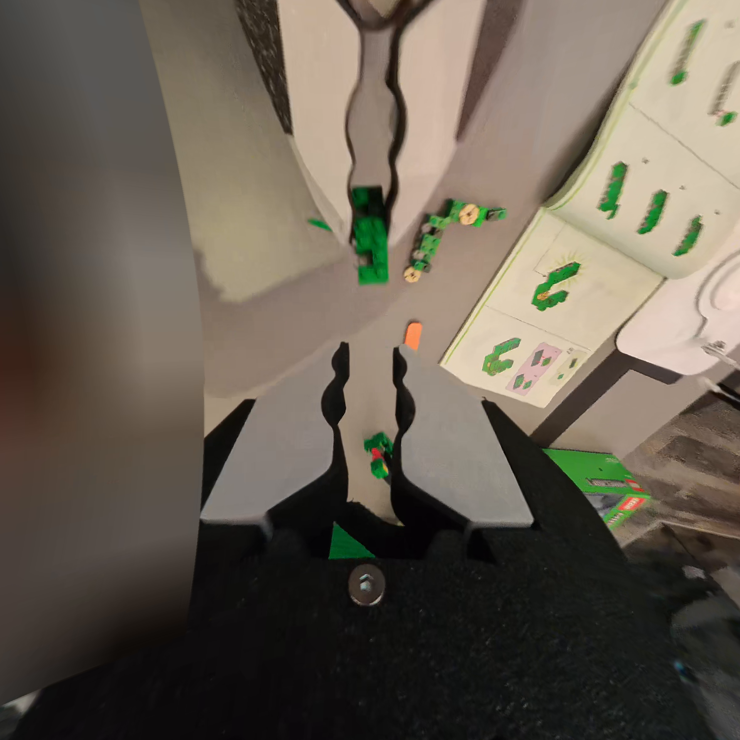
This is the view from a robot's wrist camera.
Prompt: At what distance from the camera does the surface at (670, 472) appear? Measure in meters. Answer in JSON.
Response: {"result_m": 1.761}

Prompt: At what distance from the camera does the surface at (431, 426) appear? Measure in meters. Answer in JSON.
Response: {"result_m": 0.085}

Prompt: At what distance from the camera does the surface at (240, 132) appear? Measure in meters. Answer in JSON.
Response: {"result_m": 0.240}

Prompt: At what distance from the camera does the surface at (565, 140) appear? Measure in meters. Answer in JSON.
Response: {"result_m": 0.259}

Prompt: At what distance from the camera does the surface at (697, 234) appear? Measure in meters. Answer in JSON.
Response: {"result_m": 0.287}

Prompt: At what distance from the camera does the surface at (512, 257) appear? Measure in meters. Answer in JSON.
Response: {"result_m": 0.309}

